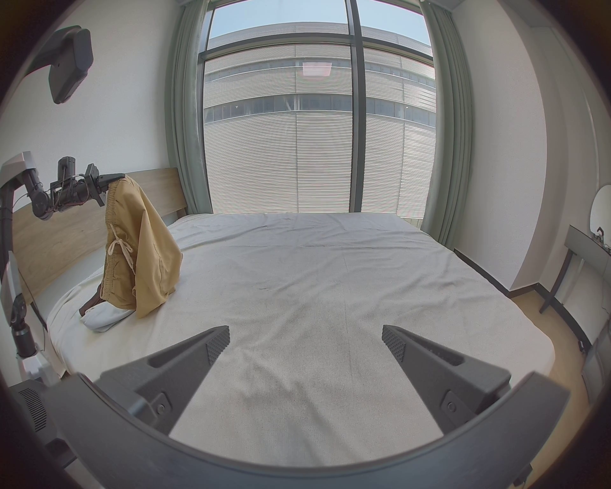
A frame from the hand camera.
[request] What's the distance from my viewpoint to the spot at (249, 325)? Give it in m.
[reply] ~0.376 meters
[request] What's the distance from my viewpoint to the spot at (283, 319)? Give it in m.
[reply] ~0.394 meters
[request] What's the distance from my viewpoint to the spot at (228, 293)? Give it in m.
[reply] ~0.485 meters
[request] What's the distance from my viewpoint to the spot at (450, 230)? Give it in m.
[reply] ~1.282 meters
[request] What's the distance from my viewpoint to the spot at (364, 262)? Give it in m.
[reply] ~0.632 meters
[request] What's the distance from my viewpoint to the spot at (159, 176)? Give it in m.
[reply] ~1.022 meters
